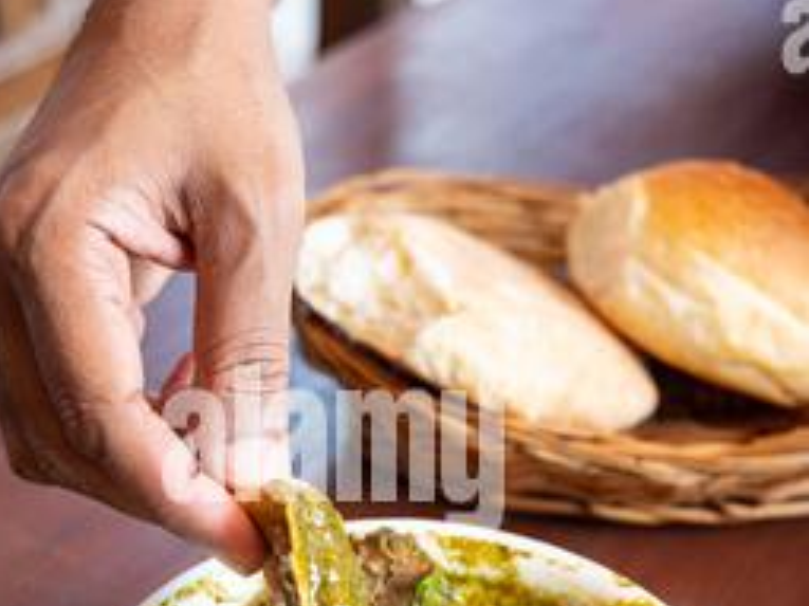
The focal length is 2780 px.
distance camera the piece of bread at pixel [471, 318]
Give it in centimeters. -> Roughly 87.3 centimeters
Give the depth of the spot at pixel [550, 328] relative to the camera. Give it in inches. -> Roughly 34.6 inches
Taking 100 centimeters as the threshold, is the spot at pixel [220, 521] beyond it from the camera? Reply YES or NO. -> NO
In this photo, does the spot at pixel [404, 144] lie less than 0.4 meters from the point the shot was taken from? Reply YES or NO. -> NO
